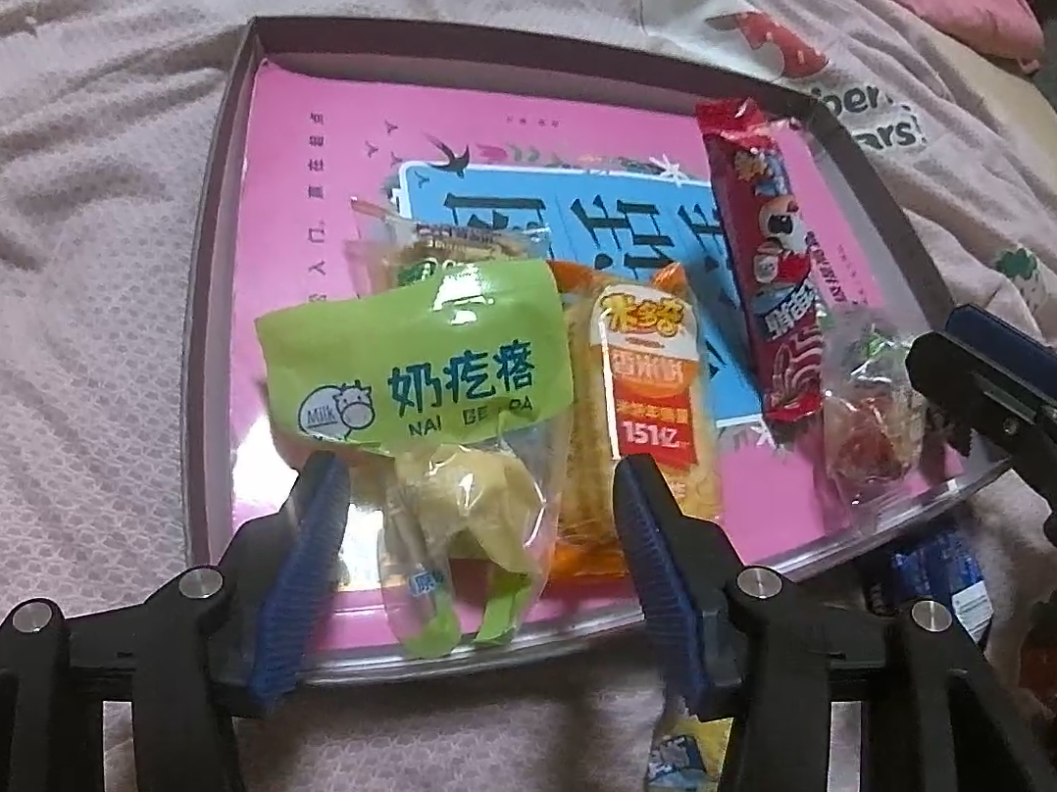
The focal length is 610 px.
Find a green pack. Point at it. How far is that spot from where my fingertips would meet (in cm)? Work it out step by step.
Where the fingertips would meet: pixel (485, 466), depth ≈ 13.1 cm
Green pack: pixel (458, 356), depth ≈ 14.3 cm
Ahead = object depth - fingertip depth = 14.3 - 13.1 = 1.2 cm
Right of the fingertips ≈ -0.7 cm
Down from the fingertips ≈ -2.4 cm
Distance = sqrt(ahead^2 + right^2 + down^2) = sqrt(1.2^2 + (-0.7)^2 + (-2.4)^2) = 2.8 cm
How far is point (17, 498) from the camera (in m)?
0.115
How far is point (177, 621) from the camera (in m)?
0.066
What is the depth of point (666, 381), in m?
0.161
